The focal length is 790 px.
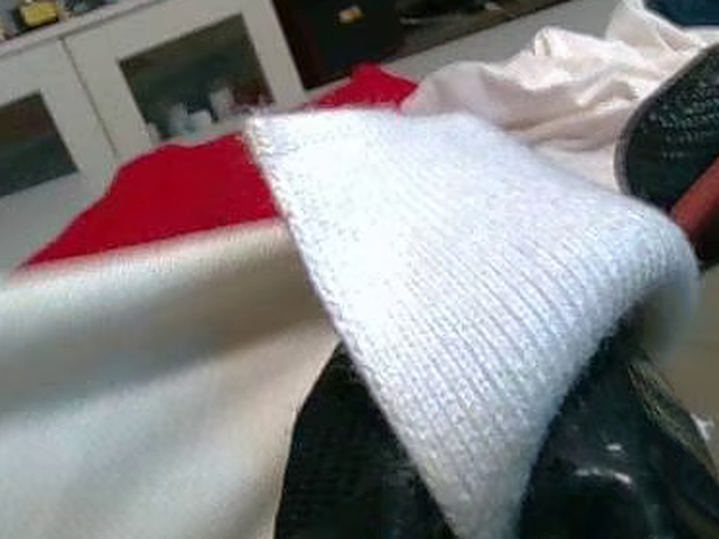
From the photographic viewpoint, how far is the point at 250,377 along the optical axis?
0.099 metres

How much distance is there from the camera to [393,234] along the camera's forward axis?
0.221 ft

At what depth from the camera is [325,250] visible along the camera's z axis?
0.221ft

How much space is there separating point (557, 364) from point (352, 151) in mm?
27

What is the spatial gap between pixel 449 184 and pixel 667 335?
0.025 metres

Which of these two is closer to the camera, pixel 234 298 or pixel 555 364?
pixel 555 364

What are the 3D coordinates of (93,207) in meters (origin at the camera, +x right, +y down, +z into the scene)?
(-0.262, -0.062, 0.778)

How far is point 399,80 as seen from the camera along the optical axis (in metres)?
0.811

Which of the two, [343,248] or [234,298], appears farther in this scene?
[234,298]

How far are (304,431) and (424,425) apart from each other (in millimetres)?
12

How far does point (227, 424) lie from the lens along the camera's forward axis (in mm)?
98

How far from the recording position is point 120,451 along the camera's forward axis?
0.097m

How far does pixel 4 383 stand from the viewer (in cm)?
8.9

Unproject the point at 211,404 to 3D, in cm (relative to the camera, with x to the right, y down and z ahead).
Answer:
(-1.8, 1.6, 9.8)

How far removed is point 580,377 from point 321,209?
0.026 metres

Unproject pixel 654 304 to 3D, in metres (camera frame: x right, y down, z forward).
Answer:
(0.027, 0.003, 0.070)

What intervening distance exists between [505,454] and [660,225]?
1.05 inches

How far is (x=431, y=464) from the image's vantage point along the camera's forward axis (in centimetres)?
5.8

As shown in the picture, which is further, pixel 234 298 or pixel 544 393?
pixel 234 298

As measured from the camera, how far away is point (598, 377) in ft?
0.209

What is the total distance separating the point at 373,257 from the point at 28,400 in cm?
4.8
